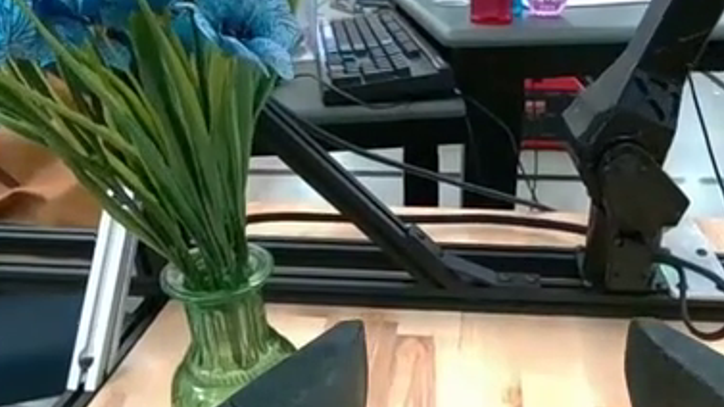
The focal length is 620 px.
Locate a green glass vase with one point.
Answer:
(227,346)

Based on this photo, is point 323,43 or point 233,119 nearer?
point 233,119

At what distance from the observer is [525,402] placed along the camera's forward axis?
38.7 cm

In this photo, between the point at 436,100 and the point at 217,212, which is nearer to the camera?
the point at 217,212

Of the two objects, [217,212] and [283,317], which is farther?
[283,317]

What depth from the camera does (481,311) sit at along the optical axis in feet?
1.572

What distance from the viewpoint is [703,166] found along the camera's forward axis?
2.908 meters

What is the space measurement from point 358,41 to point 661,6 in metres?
0.564

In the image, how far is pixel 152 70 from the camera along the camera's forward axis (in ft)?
0.681

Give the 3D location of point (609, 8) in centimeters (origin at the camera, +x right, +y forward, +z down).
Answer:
(33.5, 81.6, -26.3)

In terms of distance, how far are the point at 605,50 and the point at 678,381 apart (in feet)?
2.371

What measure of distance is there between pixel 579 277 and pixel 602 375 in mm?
103

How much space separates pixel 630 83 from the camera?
0.400 meters

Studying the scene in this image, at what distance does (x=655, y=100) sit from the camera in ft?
1.314

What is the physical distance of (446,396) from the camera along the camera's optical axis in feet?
1.303

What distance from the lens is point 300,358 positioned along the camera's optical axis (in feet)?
0.290

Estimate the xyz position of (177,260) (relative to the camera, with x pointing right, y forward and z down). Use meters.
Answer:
(-0.078, 0.276, 0.025)
